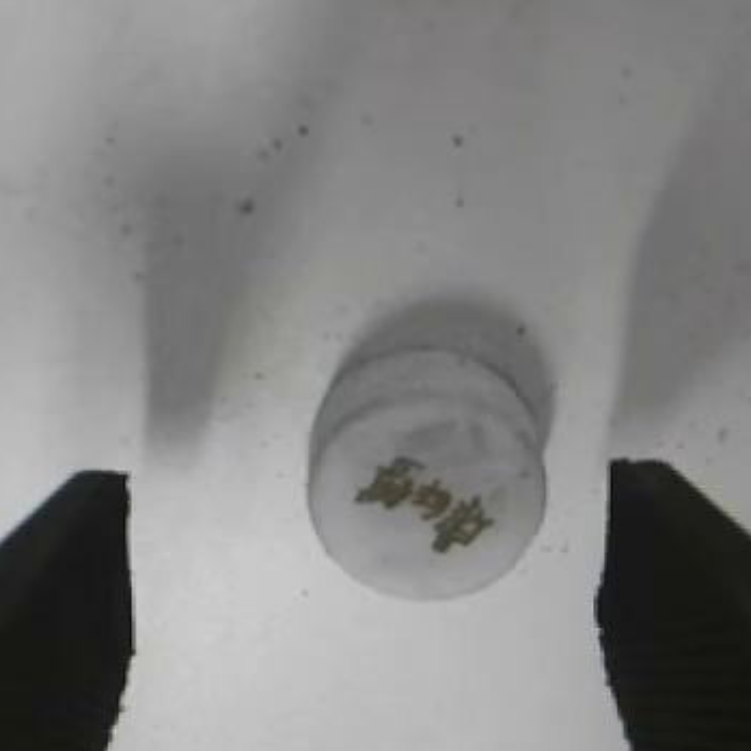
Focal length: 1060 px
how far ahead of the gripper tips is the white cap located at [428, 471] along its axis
About 0.8 cm
